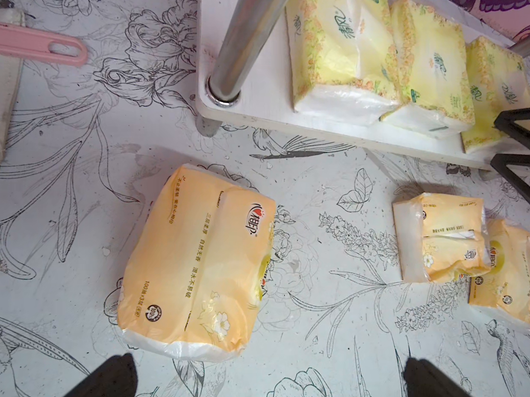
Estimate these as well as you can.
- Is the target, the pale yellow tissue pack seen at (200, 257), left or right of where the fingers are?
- Left.
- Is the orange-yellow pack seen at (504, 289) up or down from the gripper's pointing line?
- Down.
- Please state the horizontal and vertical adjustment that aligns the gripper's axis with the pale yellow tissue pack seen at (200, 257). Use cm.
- 5.5 centimeters left and 4.4 centimeters down.
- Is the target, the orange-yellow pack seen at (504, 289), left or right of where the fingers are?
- Right.
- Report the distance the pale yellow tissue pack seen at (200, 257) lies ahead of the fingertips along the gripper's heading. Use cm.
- ~12.3 centimeters.
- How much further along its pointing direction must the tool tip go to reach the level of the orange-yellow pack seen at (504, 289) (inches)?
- ~9.0 inches.
